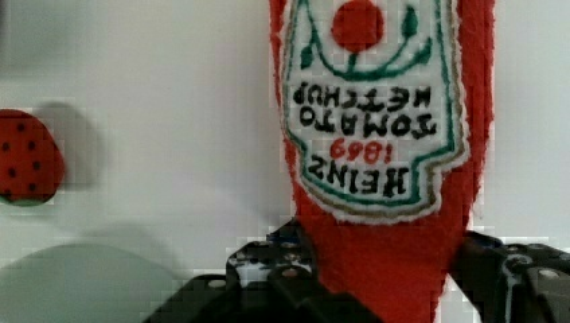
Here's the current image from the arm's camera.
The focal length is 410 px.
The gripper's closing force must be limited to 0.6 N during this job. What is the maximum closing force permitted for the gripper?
The maximum permitted closing force is 0.6 N.
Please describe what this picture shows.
A black gripper is positioned around a red, felt-like Heinz tomato ketchup item with a white label, above a pale surface with a red dotted object at the left edge and a pale rounded shape at the lower left.
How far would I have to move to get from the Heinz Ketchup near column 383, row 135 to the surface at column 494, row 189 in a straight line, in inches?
3.3
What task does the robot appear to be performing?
Grasping a red felt item
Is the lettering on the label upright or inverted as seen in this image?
Inverted
